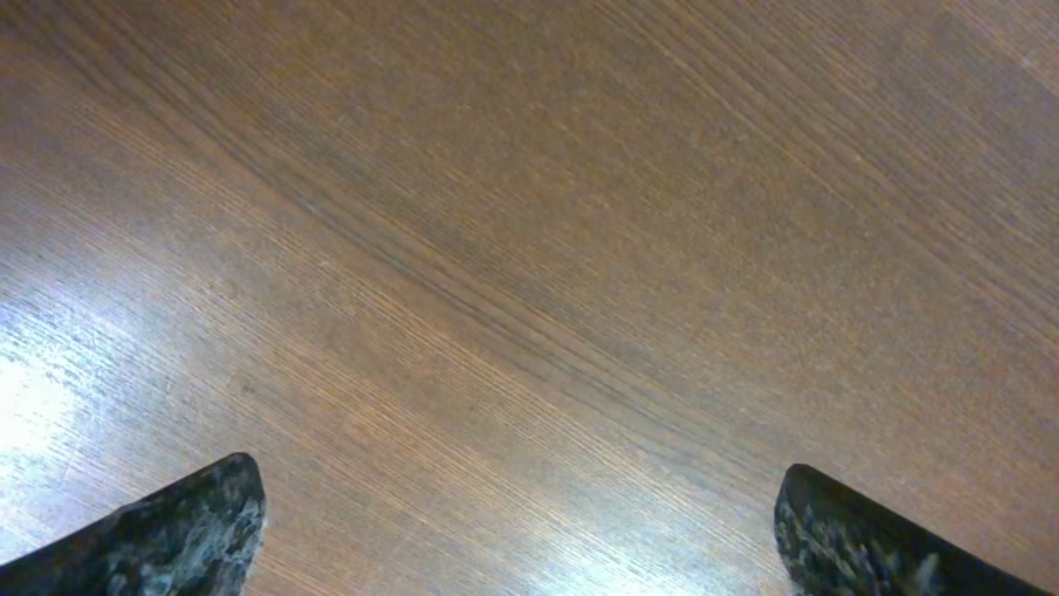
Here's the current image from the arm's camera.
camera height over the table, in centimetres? 28.0 centimeters
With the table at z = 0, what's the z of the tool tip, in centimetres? 19.0 centimeters
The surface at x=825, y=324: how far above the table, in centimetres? 0.0 centimeters
